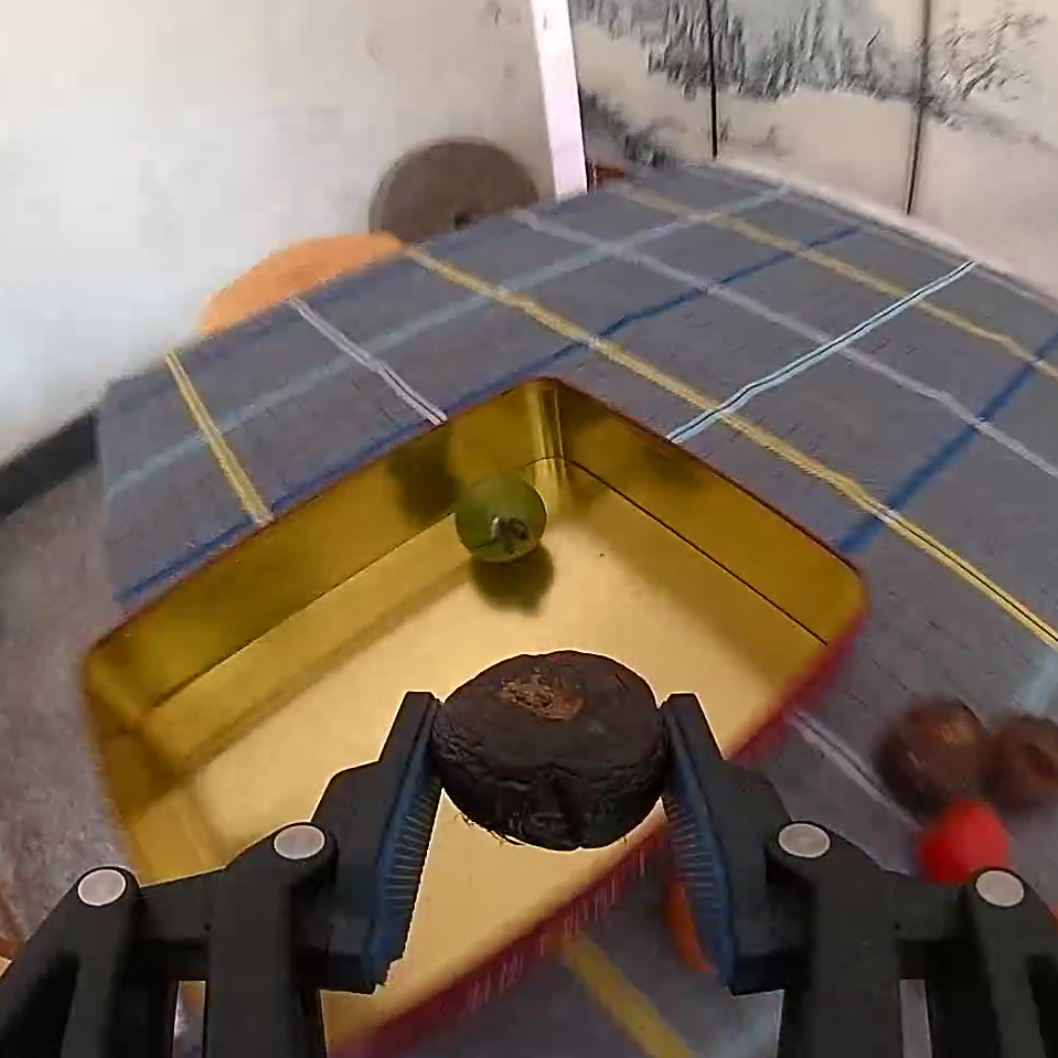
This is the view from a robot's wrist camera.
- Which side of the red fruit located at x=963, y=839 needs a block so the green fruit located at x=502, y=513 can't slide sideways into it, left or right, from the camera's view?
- Left.
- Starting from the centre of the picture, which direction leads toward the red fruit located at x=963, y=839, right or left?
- Right.
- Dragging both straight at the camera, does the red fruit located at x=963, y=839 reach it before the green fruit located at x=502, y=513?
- Yes.
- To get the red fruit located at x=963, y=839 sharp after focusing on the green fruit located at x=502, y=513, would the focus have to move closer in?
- Yes.
